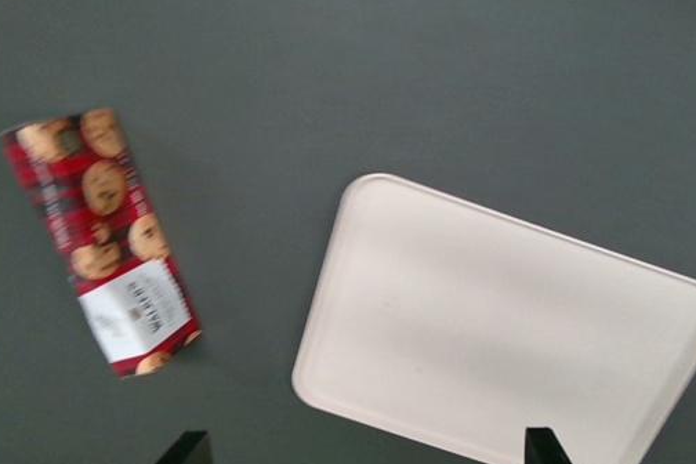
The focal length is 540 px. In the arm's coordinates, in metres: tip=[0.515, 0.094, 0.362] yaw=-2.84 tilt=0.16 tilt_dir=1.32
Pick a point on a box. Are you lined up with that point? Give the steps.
Box: at (104, 243)
Where the gripper would land: (421, 201)
Offset right in the image ≈ -0.285 m
Offset up in the image ≈ -0.029 m
Image right, in the arm's axes = (cos(yaw), sin(yaw)) = (cos(-2.84), sin(-2.84)) = (-0.955, -0.297)
Image up, in the arm's axes = (-sin(yaw), cos(yaw)) = (0.297, -0.955)
Move = offset right × image right + offset up × image up = -0.285 × (-0.955, -0.297) + (-0.029) × (0.297, -0.955) = (0.264, 0.112) m
Target = tip + move = (0.515, 0.094) + (0.264, 0.112) = (0.779, 0.206) m
Distance to move = √(0.264² + 0.112²) = 0.287 m
Lined up (within 0.02 m)? 0.287 ≥ 0.02, so no
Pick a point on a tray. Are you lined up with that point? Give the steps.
Tray: at (511, 336)
Where the gripper would land: (421, 201)
Offset right in the image ≈ 0.091 m
Offset up in the image ≈ -0.137 m
Image right, in the arm's axes = (cos(yaw), sin(yaw)) = (cos(-2.84), sin(-2.84)) = (-0.955, -0.297)
Image up, in the arm's axes = (-sin(yaw), cos(yaw)) = (0.297, -0.955)
Move = offset right × image right + offset up × image up = 0.091 × (-0.955, -0.297) + (-0.137) × (0.297, -0.955) = (-0.128, 0.104) m
Target = tip + move = (0.515, 0.094) + (-0.128, 0.104) = (0.387, 0.198) m
Distance to move = √((-0.128)² + 0.104²) = 0.165 m
Lined up (within 0.02 m)? 0.165 ≥ 0.02, so no
